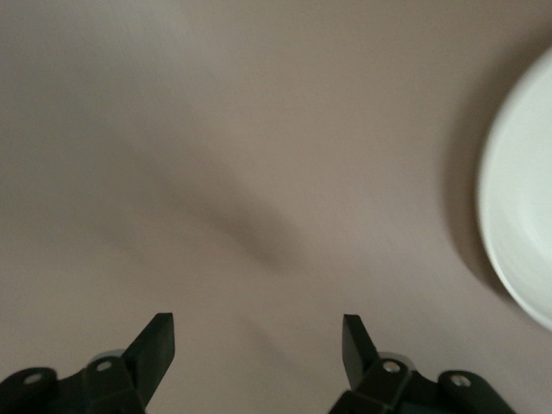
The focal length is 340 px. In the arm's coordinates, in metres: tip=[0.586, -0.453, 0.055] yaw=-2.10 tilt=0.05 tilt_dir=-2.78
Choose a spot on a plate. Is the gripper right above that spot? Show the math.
Plate: pixel (514, 185)
Spot straight below the gripper: (259, 292)
Error right in the image ≈ 0.165 m
Error up in the image ≈ 0.068 m
Image right, in the arm's axes = (cos(yaw), sin(yaw)) = (cos(-2.10), sin(-2.10)) = (-0.505, -0.863)
Image up, in the arm's axes = (-sin(yaw), cos(yaw)) = (0.863, -0.505)
Move = error right × image right + error up × image up = 0.165 × (-0.505, -0.863) + 0.068 × (0.863, -0.505) = (-0.025, -0.177) m
New position = tip + move = (0.586, -0.453) + (-0.025, -0.177) = (0.561, -0.630) m
Length of the move = √((-0.025)² + (-0.177)²) = 0.179 m
Lined up (within 0.02 m)? 0.179 ≥ 0.02, so no
